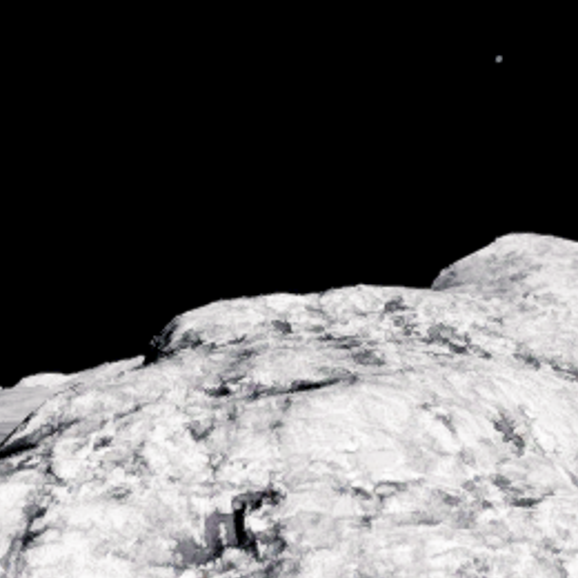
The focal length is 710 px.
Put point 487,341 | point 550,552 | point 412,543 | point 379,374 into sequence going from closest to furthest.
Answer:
point 412,543 → point 550,552 → point 379,374 → point 487,341

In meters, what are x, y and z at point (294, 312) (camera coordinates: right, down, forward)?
(0.01, 0.07, 1.81)

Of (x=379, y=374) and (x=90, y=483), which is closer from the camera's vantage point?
(x=90, y=483)

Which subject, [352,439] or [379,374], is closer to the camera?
[352,439]

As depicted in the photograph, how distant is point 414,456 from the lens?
1.06m

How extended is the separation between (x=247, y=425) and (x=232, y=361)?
0.30 m

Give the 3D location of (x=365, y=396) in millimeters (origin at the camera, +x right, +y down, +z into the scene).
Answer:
(121, 181, 1176)

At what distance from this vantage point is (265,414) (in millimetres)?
1158

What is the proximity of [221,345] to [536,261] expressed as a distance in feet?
4.12

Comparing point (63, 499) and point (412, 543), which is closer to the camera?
point (412, 543)

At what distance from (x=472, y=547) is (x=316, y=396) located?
0.34m

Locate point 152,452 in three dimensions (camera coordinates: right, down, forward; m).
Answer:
(-0.22, 0.26, 1.10)

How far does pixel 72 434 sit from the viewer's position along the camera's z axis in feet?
3.86

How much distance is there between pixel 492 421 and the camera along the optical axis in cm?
125

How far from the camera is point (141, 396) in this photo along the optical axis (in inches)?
50.3

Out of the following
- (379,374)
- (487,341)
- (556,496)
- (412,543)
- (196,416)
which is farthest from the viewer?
(487,341)

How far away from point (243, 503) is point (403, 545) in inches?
8.8

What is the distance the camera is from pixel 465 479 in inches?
41.6

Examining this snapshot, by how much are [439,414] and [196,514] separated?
16.4 inches

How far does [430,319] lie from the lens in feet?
6.05

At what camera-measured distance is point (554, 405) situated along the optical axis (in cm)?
137

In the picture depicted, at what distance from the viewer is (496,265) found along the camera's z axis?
2.49 m

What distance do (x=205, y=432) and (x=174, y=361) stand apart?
0.37 meters
